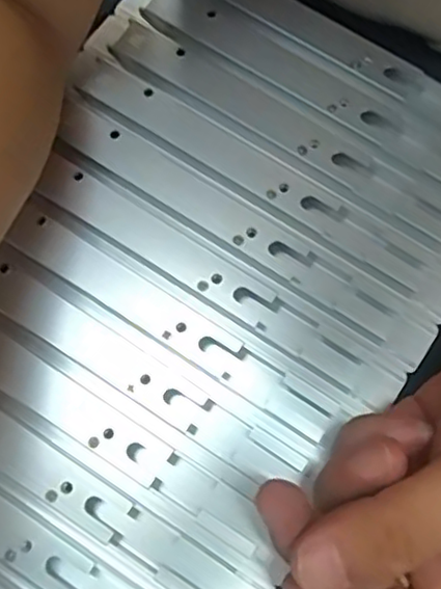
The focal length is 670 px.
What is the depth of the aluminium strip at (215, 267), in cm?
29.1
